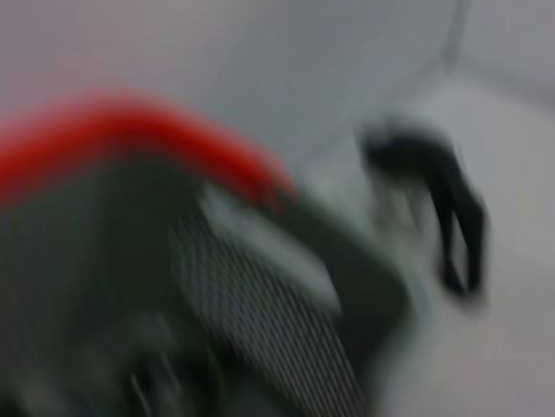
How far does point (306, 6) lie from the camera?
22.56 inches

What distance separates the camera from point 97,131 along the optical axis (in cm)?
42.2

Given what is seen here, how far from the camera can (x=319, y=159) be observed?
670mm

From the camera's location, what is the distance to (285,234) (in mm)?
378

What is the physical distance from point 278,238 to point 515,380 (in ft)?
0.788

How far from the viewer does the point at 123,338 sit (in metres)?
0.490

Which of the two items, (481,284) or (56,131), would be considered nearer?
(56,131)

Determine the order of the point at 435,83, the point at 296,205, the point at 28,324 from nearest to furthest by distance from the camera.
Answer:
the point at 296,205 < the point at 28,324 < the point at 435,83

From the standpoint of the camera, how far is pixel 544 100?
0.791 metres

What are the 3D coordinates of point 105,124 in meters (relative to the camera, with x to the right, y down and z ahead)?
(-0.121, -0.059, 0.425)

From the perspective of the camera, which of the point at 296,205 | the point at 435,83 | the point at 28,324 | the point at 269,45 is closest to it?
the point at 296,205

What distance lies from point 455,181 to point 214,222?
196 millimetres

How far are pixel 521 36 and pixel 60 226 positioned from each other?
0.644 m

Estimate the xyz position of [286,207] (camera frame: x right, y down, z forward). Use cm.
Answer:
(0.6, -0.1, 36.1)

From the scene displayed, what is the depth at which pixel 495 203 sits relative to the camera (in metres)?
0.638

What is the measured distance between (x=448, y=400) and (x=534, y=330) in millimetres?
111

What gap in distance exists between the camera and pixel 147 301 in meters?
0.508

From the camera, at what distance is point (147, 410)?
443 millimetres

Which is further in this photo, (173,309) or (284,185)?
(173,309)

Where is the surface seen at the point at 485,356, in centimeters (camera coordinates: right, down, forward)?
(16.8, 12.0, 50.2)

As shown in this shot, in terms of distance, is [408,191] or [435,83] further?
[435,83]

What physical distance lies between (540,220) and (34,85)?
1.613 ft

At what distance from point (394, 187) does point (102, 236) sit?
0.248 metres
